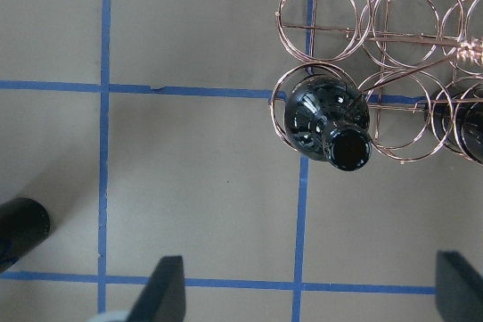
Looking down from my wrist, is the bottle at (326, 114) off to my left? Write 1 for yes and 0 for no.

0

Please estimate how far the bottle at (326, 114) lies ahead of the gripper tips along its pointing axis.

0.165 m.

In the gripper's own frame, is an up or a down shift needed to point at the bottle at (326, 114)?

Up.

